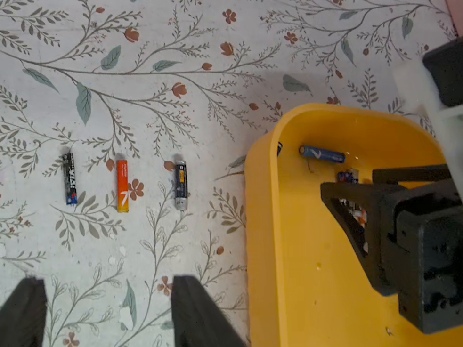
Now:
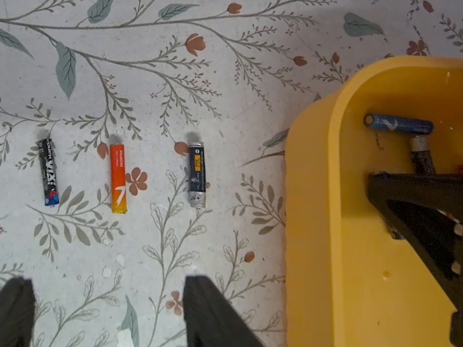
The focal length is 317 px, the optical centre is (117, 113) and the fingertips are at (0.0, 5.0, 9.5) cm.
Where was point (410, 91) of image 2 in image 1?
[329, 130]
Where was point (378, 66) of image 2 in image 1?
[305, 107]
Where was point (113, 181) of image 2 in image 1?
[118, 188]
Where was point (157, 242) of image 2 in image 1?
[151, 237]
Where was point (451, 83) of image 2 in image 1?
[357, 125]
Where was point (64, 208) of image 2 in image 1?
[79, 208]
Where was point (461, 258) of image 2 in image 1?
[368, 239]
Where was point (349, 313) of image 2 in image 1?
[293, 294]
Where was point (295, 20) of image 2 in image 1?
[249, 77]
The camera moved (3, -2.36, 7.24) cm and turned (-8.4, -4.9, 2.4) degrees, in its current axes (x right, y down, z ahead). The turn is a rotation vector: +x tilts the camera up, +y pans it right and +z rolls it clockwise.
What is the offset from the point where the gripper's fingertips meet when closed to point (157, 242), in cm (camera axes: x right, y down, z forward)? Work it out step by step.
Match in image 1: (151, 237)
Lens distortion: small
With the camera's turn undone = (151, 237) rotated by (8.4, 4.9, -2.4) degrees = (181, 185)
Parallax in y = 185 - 242 = -57 px
Pixels from centre = 185 - 113 = 72 px
Depth = (focal length * move down - pixels from centre * move ahead) / parallax = (317 * (-2.36) - 72 * 7.24) / (-57) = (-748.12 - 521.28) / (-57) = -1269.4 / (-57) = 22.3 cm
Right of the camera: about 2.8 cm
Down from the camera: about 8.5 cm
From the fingertips = (right, down, depth) - fingertips = (2.8, 8.5, 22.3) - (0.0, 5.0, 9.5) = (2.8, 3.5, 12.8) cm
If I closed now, would that point be between the fingertips? no
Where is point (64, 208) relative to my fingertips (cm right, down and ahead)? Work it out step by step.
Match in image 1: (79, 208)
Lens distortion: small
With the camera's turn undone = (79, 208) rotated by (8.4, 4.9, -2.4) degrees = (110, 160)
Parallax in y = 160 - 208 = -48 px
Pixels from centre = 160 - 113 = 47 px
Depth = (focal length * move down - pixels from centre * move ahead) / parallax = (317 * (-2.36) - 47 * 7.24) / (-48) = (-748.12 - 340.28) / (-48) = -1088.4 / (-48) = 22.7 cm
Right of the camera: about -3.8 cm
Down from the camera: about 6.3 cm
From the fingertips = (right, down, depth) - fingertips = (-3.8, 6.3, 22.7) - (0.0, 5.0, 9.5) = (-3.8, 1.3, 13.2) cm
If I closed now, would that point be between the fingertips? no
